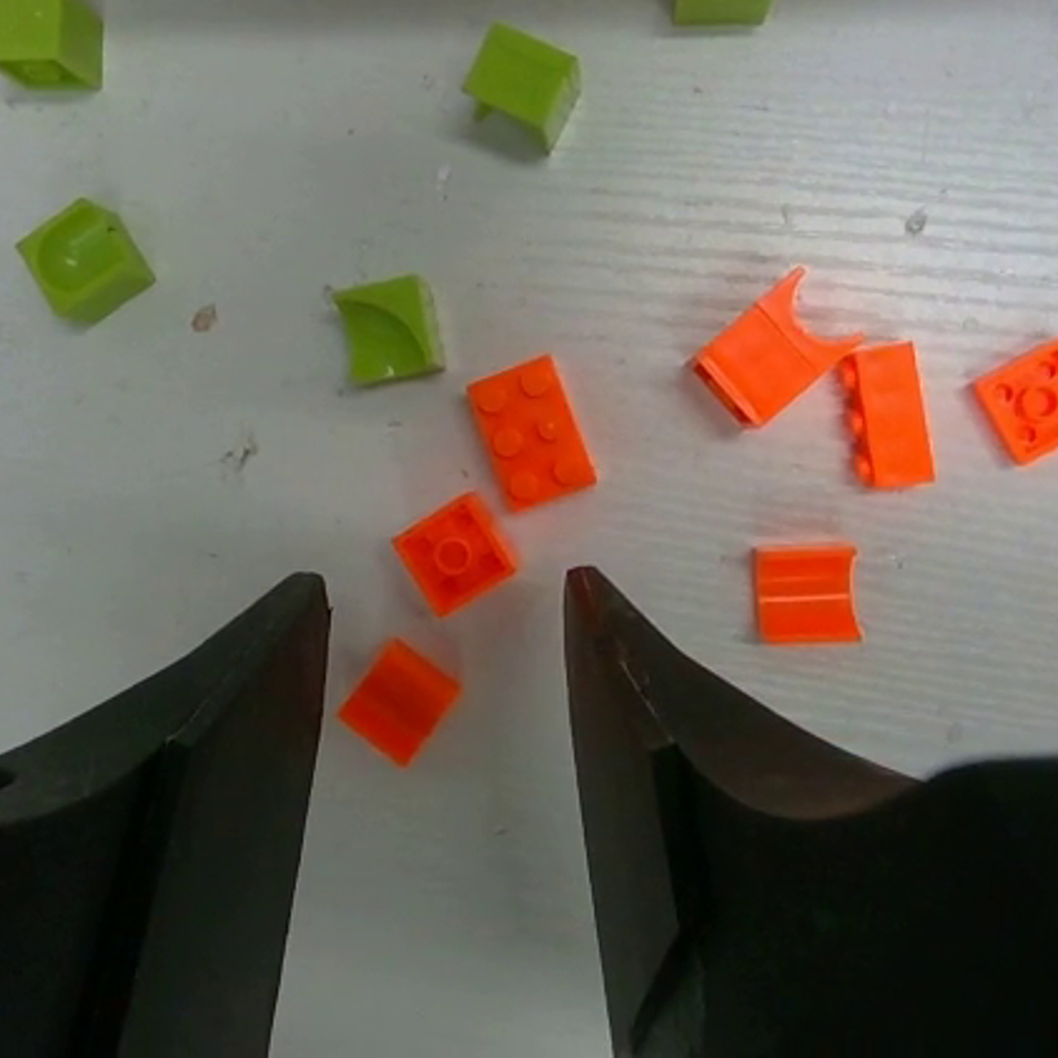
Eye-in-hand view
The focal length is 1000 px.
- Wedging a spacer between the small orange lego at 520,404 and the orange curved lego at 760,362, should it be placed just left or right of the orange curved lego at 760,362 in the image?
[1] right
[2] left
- [2] left
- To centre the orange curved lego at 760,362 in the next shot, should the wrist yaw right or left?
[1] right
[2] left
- [1] right
